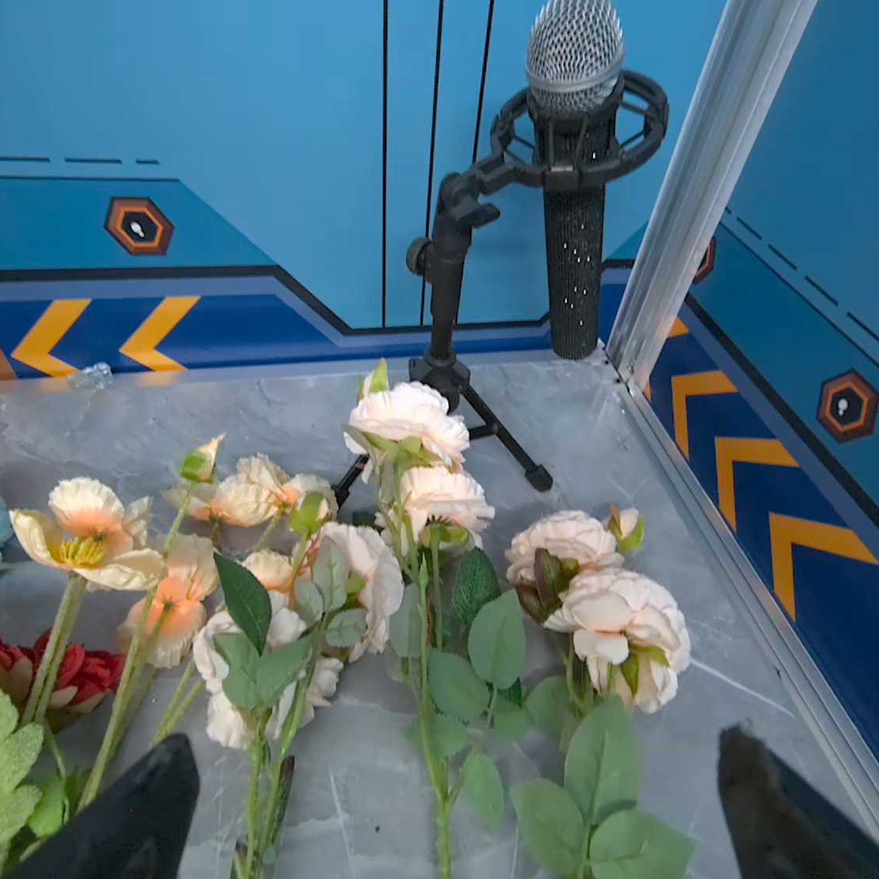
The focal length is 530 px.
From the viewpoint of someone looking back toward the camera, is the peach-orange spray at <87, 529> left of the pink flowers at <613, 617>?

no

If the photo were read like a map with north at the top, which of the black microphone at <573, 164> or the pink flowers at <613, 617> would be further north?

the black microphone

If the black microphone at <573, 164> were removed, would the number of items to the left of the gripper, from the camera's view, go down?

no

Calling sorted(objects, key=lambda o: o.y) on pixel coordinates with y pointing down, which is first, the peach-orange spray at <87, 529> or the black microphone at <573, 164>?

the black microphone

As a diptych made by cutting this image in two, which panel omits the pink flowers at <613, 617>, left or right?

left

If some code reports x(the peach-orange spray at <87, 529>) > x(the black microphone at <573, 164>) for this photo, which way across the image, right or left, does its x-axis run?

left

